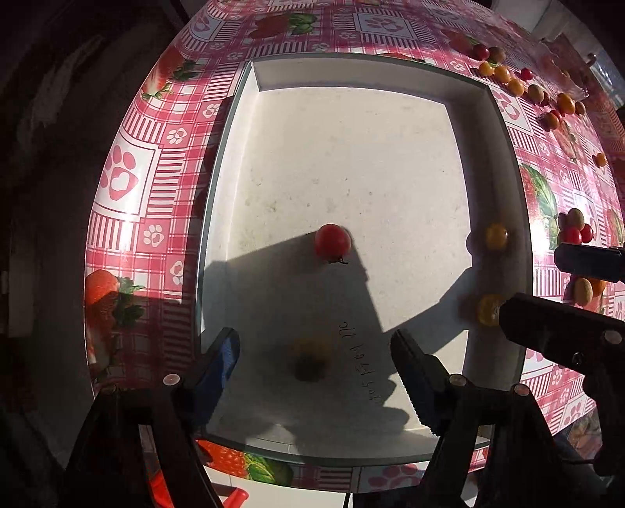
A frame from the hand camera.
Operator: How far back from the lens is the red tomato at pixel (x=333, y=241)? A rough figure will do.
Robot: 5 in.
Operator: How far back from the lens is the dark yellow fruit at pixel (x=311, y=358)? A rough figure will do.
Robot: 6 in.
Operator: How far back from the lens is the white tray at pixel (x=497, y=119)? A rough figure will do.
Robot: 5 in.
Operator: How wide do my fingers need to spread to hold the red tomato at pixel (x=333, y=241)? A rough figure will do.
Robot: 1 in.
